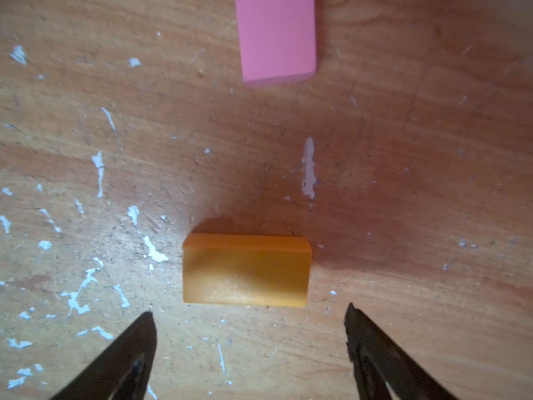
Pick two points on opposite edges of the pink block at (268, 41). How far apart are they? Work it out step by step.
Actual size ≈ 3.0 cm
Edge pixels: (239, 42), (316, 40)
Apparent size = sqrt((316 - 239)^2 + (42 - 40)^2) = 77 px
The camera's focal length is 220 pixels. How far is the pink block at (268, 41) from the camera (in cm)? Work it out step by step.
Depth = focal length * actual size / apparent size = 220 * 3.0 / 77 = 8.6 cm
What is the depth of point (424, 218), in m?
0.12
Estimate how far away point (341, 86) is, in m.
0.11
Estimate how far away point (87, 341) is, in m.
0.14
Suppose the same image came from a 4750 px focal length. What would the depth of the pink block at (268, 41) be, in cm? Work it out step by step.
Depth = focal length * actual size / apparent size = 4750 * 3.0 / 77 = 185.1 cm
